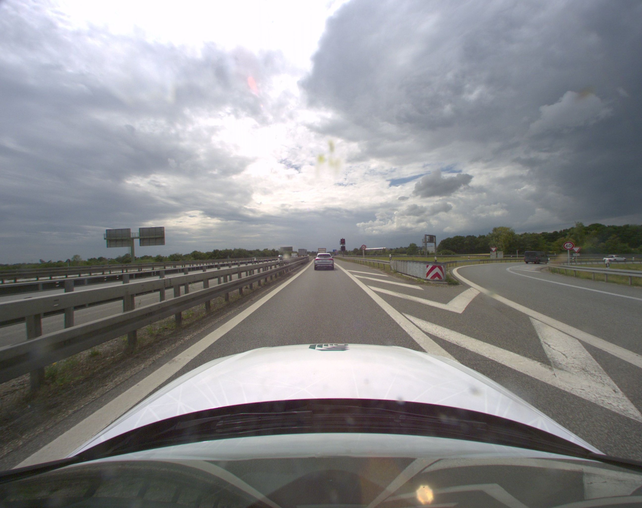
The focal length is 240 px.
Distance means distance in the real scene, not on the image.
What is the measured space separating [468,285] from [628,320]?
6.08 m

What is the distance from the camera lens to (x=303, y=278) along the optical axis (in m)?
15.3

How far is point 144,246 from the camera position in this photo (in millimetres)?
56363

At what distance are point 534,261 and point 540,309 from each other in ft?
159

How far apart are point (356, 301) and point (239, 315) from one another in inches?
136

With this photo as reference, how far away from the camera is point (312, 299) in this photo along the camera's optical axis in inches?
322

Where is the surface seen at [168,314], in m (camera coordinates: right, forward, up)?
(-2.99, 4.57, -1.15)

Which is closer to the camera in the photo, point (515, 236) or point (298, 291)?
point (298, 291)

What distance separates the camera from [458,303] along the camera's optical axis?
7144mm

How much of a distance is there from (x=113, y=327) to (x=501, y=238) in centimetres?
9571

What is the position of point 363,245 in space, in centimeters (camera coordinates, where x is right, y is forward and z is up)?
(596, 3773, 109)

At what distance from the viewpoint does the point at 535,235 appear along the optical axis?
242ft

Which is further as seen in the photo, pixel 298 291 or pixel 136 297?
pixel 298 291

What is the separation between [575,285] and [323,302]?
520 inches

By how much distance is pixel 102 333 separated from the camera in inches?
130

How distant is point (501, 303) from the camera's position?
7.17 meters

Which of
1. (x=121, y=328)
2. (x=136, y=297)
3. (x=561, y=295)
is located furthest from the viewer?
(x=561, y=295)

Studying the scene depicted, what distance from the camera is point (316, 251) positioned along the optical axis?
66.8m

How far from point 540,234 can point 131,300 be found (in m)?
97.8

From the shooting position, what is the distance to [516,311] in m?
6.22

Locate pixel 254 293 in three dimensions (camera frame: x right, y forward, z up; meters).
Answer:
(-2.92, 9.88, -1.67)

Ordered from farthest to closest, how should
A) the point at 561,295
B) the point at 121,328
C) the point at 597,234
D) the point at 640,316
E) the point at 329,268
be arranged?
the point at 597,234
the point at 329,268
the point at 561,295
the point at 640,316
the point at 121,328

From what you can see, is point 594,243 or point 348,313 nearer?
point 348,313
